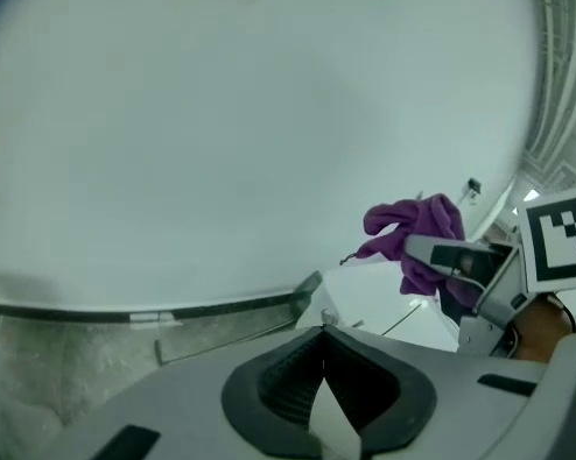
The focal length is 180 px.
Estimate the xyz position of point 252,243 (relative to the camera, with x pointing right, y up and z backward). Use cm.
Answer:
(-10.9, -4.2, -54.1)

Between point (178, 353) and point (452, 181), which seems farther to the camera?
point (452, 181)

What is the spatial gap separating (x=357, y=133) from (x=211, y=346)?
34.68 inches

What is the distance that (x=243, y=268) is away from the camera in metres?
0.600

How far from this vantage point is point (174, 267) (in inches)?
19.04

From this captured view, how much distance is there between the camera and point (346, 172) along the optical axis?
0.490 m

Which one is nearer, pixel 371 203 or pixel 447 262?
pixel 447 262

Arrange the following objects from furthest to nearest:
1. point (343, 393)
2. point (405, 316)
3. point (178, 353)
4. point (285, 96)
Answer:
point (178, 353), point (405, 316), point (285, 96), point (343, 393)

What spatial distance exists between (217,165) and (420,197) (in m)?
0.895

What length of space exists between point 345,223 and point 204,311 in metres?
0.669

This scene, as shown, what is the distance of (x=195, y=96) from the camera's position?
0.260 m

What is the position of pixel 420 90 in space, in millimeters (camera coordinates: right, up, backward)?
(370, 428, -358)

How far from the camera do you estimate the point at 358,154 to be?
18.06 inches

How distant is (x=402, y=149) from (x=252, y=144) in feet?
1.601

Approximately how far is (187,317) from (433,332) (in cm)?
88.3

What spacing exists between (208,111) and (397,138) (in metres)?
0.518

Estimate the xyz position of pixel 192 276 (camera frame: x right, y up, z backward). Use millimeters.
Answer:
(-306, -144, -535)

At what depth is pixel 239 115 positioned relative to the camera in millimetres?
310

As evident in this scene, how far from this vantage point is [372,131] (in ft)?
1.373

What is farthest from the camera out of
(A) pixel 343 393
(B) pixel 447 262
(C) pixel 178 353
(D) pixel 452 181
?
(D) pixel 452 181

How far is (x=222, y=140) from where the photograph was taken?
330 mm

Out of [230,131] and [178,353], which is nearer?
[230,131]

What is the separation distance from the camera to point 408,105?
1.268 feet
